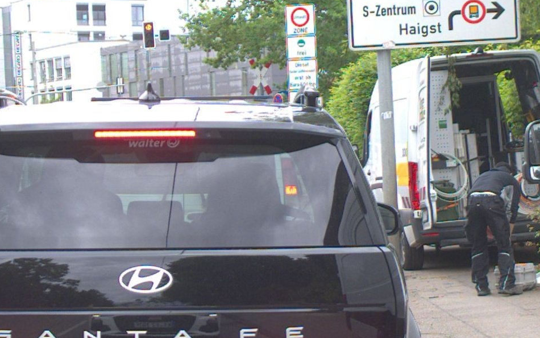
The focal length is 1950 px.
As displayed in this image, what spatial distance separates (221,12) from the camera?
67350 mm

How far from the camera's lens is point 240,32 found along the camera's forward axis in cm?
6485

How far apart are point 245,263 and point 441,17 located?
17.2 meters

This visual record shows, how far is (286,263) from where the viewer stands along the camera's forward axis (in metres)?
6.10

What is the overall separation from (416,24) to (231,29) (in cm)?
4134

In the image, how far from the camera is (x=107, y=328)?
18.8 ft

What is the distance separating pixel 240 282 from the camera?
606 cm

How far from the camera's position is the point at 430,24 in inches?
905

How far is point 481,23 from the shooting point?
75.1 feet

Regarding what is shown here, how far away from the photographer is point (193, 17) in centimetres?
6477

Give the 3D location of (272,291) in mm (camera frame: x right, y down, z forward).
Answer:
(9, 375, 6024)

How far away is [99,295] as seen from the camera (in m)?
6.01

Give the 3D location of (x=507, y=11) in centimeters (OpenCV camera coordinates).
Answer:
(277, -182, 2285)

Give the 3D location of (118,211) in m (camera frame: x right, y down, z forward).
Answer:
(-0.62, 0.17, 7.98)
